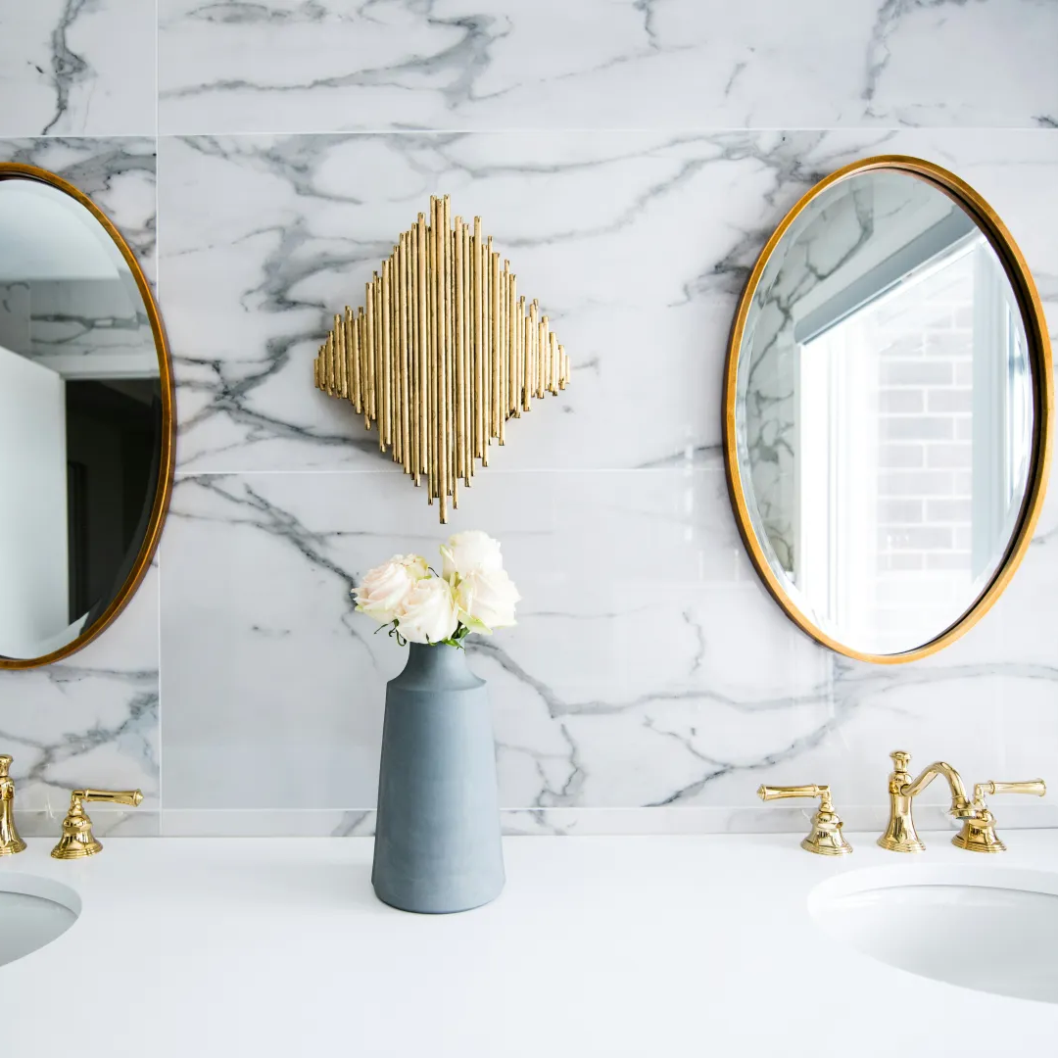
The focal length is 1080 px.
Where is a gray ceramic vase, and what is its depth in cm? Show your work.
Position in the image: (438, 790)
Opposite edges: (438, 647), (438, 913)
Size in the image = 913 - 647 = 266 px
Real size ≈ 29.9 cm
Distance = focal length * real size / size in the image = 1080 * 29.9 / 266 = 121.4 cm
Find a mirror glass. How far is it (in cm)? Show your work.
Position in the image: (886, 412)
Opposite edges: (878, 657), (892, 168)
Size in the image = sqrt((892 - 878)^2 + (657 - 168)^2) = 489 px
Real size ≈ 65.2 cm
Distance = focal length * real size / size in the image = 1080 * 65.2 / 489 = 144.0 cm
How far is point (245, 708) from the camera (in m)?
1.456
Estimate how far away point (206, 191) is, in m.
1.448
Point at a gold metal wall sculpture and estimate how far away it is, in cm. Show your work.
Position in the image: (442, 355)
Opposite edges: (438, 516), (445, 196)
Size in the image = sqrt((445 - 438)^2 + (516 - 196)^2) = 320 px
Real size ≈ 42.0 cm
Distance = focal length * real size / size in the image = 1080 * 42.0 / 320 = 141.8 cm
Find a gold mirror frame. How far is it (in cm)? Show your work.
Position in the image: (1039, 400)
Opposite edges: (882, 663), (931, 163)
Size in the image = sqrt((931 - 882)^2 + (663 - 163)^2) = 502 px
Real size ≈ 67.1 cm
Distance = focal length * real size / size in the image = 1080 * 67.1 / 502 = 144.4 cm
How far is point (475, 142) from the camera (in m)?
1.444
